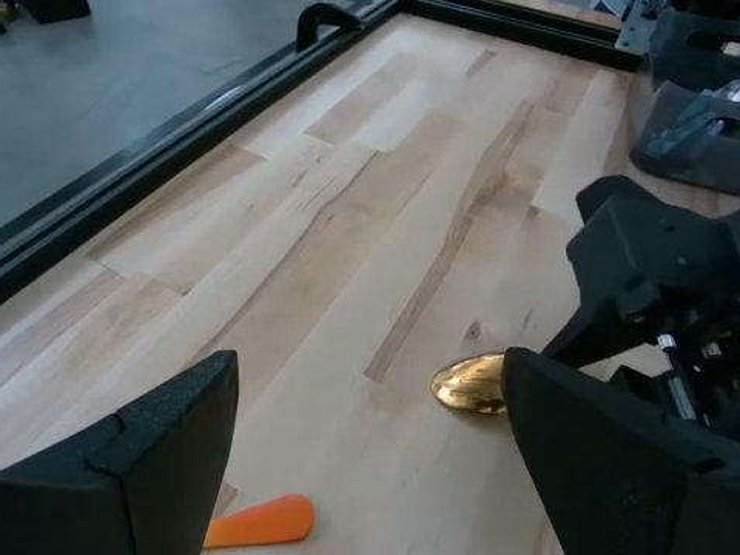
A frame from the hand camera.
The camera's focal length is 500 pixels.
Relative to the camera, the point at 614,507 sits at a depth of 0.075 meters.
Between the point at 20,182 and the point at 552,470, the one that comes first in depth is the point at 552,470.
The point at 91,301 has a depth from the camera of 0.323 meters.
